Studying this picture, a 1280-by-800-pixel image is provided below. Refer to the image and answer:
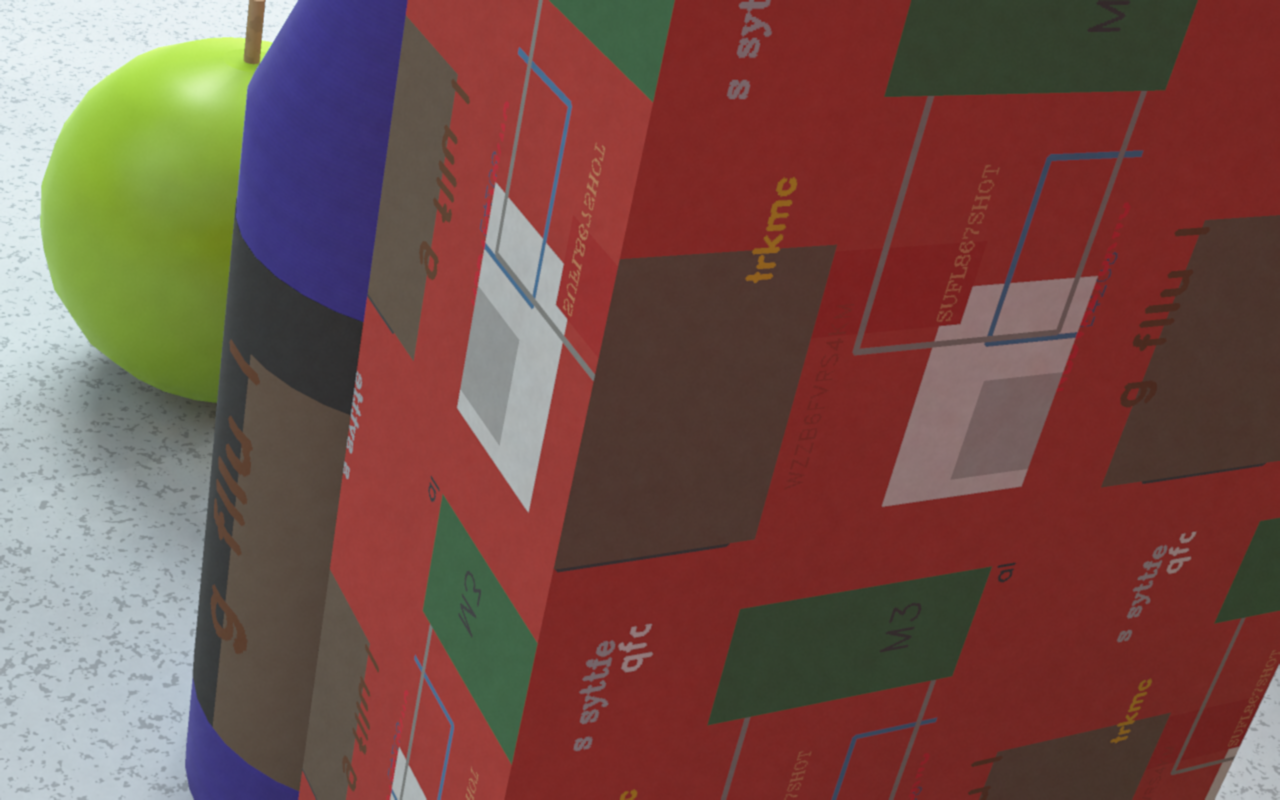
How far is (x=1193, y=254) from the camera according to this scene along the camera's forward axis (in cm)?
16.1

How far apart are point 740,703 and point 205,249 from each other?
0.140m

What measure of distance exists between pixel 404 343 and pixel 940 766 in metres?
0.066

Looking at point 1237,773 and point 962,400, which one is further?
point 1237,773

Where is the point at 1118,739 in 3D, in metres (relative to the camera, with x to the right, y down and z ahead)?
(0.049, 0.035, 0.200)

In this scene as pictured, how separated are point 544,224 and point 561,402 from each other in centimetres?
1.3

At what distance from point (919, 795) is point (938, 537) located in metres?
0.034

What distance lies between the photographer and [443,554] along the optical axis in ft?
0.549

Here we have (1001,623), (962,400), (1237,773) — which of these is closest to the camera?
(962,400)

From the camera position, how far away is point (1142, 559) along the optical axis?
18.3cm

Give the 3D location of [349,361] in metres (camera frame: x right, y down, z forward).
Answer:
(-0.029, -0.004, 0.192)

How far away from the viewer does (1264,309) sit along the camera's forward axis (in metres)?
0.170

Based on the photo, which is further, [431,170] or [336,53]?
[336,53]

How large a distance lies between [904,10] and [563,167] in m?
0.027

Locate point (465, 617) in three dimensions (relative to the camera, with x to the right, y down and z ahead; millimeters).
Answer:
(-15, 19, 164)

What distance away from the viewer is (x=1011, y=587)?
17.6 centimetres

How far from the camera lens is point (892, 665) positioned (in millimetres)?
175

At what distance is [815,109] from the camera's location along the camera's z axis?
134 mm

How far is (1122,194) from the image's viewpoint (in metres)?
0.153

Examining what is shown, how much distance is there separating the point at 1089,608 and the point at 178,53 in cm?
17.3

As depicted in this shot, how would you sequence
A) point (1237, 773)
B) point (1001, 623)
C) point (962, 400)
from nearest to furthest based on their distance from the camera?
point (962, 400) < point (1001, 623) < point (1237, 773)

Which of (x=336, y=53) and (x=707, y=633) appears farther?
(x=336, y=53)

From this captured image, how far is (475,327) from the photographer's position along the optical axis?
15.7 cm
